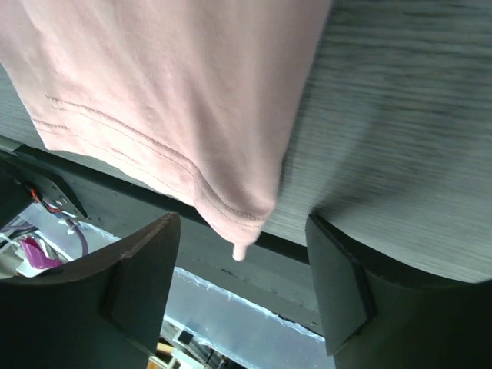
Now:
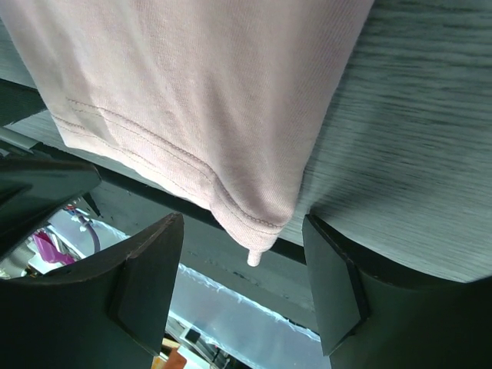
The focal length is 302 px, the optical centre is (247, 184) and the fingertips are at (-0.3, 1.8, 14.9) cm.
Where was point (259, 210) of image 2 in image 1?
[241, 203]
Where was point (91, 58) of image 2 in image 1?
[69, 54]
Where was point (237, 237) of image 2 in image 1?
[221, 231]
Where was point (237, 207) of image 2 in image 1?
[219, 201]
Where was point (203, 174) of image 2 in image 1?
[186, 169]
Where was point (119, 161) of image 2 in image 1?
[103, 160]
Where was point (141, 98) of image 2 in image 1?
[121, 94]
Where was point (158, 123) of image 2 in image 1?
[139, 119]
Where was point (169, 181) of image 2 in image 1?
[153, 178]
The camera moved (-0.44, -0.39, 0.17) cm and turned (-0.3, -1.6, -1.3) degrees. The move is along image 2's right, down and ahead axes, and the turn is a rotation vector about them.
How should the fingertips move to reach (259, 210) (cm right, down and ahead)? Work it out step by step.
Same point in image 1: (241, 203)
Lens distortion: small
Corrected for the turn = (241, 203) rotated by (0.3, 1.6, 1.3) degrees = (249, 201)
Shift in x = 249 − 259 = -10 px
Pixels from centre = 249 − 247 = 2 px
Depth = (focal length × move right − pixels from centre × move ahead) ÷ shift = (302 × (-0.44) − 2 × 0.17) ÷ (-10) = (-132.88 − 0.34) ÷ (-10) = -133.22 ÷ (-10) = 13.3 cm
Right of the camera = (x − centre x) × depth ÷ focal length = (259 − 247) × 13.3 ÷ 302 = 0.5 cm
Down from the camera = (y − centre y) × depth ÷ focal length = (210 − 184) × 13.3 ÷ 302 = 1.1 cm
From the fingertips = (right, down, depth) − fingertips = (0.5, 1.1, 13.3) − (-0.3, 1.8, 14.9) = (0.8, -0.7, -1.6) cm
Between the fingers? maybe
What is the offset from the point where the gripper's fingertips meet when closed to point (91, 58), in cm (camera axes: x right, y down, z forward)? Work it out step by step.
Same point in image 1: (69, 54)
Lens distortion: small
Corrected for the turn = (69, 54) rotated by (0.3, 1.6, 1.3) degrees = (83, 50)
Shift in x = 83 − 91 = -8 px, too small to triangulate
Estimated depth ≈ 13.5 cm
Right of the camera = (x − centre x) × depth ÷ focal length = (91 − 247) × 13.5 ÷ 302 = -7.0 cm
Down from the camera = (y − centre y) × depth ÷ focal length = (58 − 184) × 13.5 ÷ 302 = -5.6 cm
From the fingertips = (right, down, depth) − fingertips = (-7.0, -5.6, 13.5) − (-0.3, 1.8, 14.9) = (-6.7, -7.4, -1.4) cm
Between the fingers? no
